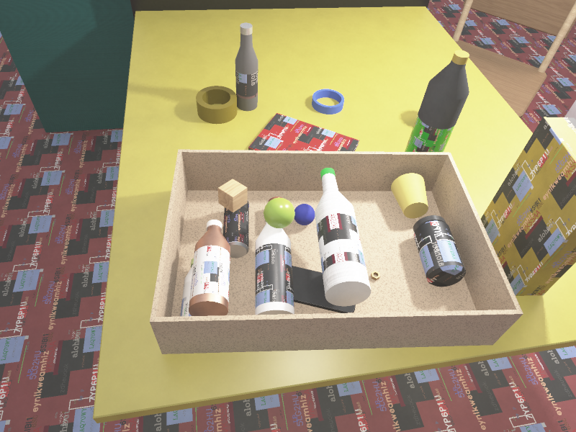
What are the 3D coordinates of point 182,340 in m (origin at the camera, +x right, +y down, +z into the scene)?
(-0.174, 0.205, 0.715)

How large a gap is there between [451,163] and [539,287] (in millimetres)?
306

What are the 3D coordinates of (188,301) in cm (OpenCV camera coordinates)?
(-17.7, 15.1, 76.7)

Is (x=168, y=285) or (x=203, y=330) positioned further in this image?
(x=168, y=285)

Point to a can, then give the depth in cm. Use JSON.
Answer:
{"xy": [237, 230], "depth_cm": 86.9}

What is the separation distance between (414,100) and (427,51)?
32.1cm

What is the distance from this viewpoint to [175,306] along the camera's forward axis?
0.810 metres

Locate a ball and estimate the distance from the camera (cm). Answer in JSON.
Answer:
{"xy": [304, 214], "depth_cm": 92.4}

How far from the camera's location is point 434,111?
0.942 metres

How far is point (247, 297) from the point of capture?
832 mm

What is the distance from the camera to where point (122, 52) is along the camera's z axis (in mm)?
1817

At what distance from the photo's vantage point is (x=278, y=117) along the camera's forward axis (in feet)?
3.916

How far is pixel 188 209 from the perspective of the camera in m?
0.966

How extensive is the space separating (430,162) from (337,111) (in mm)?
362

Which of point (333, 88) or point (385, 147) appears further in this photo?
point (333, 88)

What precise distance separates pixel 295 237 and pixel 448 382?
0.825 m

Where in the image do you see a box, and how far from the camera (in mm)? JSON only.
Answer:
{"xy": [537, 210], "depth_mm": 805}

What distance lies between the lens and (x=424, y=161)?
3.205ft

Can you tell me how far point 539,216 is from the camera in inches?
31.46

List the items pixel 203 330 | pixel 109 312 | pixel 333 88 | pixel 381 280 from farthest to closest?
pixel 333 88
pixel 381 280
pixel 109 312
pixel 203 330

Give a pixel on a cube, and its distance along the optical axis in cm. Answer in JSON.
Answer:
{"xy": [232, 195], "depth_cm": 86.6}
